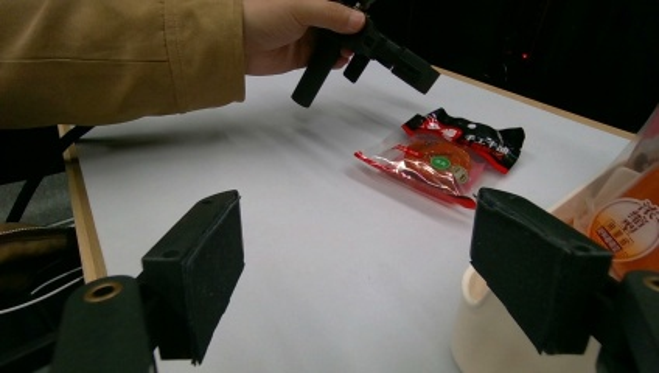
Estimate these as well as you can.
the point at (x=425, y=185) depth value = 28 centimetres
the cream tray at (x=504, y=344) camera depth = 13 centimetres
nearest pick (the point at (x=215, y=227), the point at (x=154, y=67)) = The point at (x=215, y=227)
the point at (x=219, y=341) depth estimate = 19 centimetres
